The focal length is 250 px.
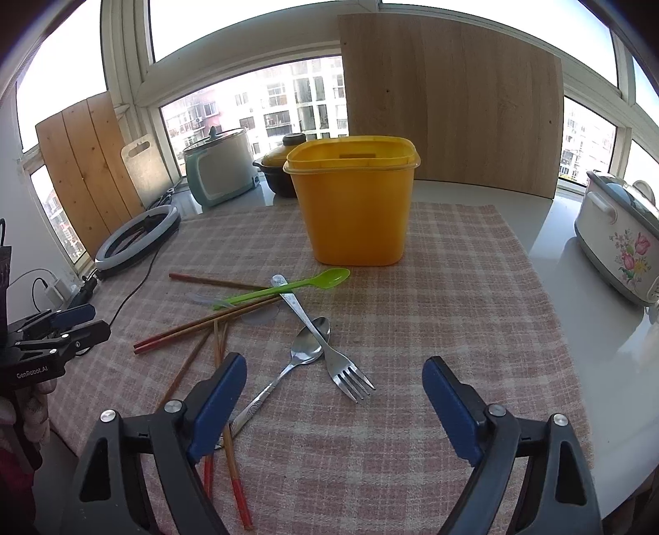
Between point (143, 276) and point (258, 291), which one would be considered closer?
point (258, 291)

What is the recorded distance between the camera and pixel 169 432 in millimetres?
54

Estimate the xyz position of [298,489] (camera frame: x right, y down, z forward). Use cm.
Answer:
(-2.6, 15.7, 14.9)

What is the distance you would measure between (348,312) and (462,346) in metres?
0.126

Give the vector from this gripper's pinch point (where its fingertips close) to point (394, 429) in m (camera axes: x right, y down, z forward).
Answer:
(0.050, 0.080, 0.049)

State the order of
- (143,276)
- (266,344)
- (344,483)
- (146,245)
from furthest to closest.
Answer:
(146,245), (143,276), (266,344), (344,483)

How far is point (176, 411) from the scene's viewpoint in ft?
0.209

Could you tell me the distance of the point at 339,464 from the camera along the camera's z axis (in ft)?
0.532

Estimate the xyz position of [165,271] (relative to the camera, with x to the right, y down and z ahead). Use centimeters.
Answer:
(-28.7, -2.6, 36.9)

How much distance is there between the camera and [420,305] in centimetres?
26.6

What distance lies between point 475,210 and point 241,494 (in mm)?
522

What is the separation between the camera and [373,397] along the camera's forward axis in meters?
0.201

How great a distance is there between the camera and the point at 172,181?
686 mm

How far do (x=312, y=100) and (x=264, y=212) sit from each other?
0.364 m

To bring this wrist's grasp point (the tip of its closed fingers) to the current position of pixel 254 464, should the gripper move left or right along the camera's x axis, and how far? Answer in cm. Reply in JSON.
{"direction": "left", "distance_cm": 6.5}

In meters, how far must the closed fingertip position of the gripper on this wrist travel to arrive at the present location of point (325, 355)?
0.105

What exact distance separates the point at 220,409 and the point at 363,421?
0.144 m

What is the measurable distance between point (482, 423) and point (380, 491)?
0.137 meters

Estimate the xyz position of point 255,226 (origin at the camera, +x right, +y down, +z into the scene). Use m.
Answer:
(-0.135, -0.105, 0.426)

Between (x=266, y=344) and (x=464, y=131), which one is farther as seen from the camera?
(x=464, y=131)

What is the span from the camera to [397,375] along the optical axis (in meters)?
0.212

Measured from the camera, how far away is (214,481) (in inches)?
5.93

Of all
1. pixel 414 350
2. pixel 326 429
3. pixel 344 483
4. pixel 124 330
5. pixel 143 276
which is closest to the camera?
pixel 344 483

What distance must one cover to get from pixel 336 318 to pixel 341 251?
0.279 ft

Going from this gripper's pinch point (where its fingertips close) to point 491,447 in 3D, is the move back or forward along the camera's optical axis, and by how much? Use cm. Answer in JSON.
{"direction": "back", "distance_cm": 7.9}

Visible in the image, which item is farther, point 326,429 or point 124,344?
point 124,344

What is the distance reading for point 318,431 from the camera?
185 mm
